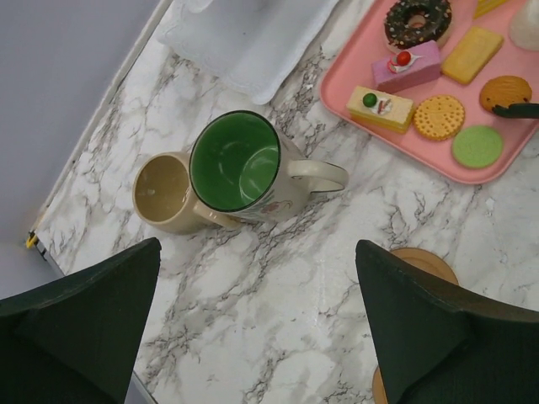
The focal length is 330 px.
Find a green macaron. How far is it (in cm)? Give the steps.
Location: (477, 145)
Opposite edges: (477, 125), (477, 168)
Span in the image = 168 - 125 = 43 px
True span: about 4.4 cm
Distance from the camera = focal length * true span / span in the image = 330 * 4.4 / 43 = 33.8 cm
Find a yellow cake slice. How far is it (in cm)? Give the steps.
Location: (392, 113)
Opposite edges: (349, 101), (411, 117)
Span in the image = sqrt((411 - 349)^2 + (117 - 101)^2) = 64 px
True span: about 6.6 cm
Distance from the camera = focal length * true span / span in the image = 330 * 6.6 / 64 = 34.0 cm
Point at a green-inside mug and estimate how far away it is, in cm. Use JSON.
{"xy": [249, 172], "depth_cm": 42.3}
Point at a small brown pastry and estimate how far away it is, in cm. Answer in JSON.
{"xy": [504, 90], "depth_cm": 32.6}
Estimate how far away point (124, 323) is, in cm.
11.4
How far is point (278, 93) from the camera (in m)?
0.436
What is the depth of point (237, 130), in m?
0.352
